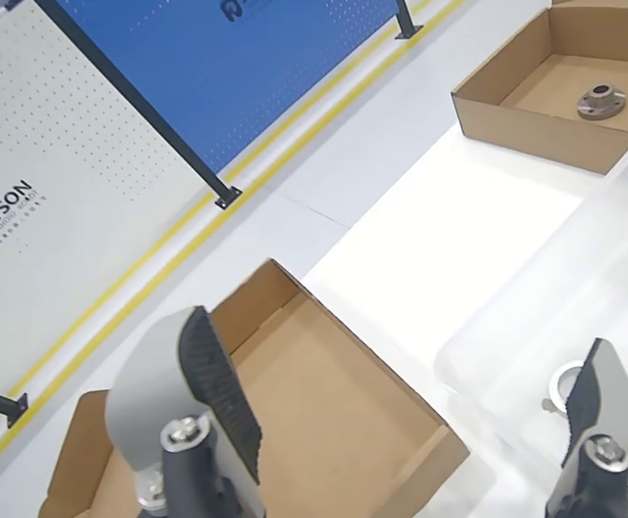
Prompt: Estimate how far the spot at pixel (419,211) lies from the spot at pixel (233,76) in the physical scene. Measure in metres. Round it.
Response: About 1.7 m.

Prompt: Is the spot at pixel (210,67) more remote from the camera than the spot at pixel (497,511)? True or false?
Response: True.

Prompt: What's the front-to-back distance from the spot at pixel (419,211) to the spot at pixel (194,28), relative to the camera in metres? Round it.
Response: About 1.3 m.

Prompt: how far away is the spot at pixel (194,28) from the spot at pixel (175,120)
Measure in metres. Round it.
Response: About 0.4 m.

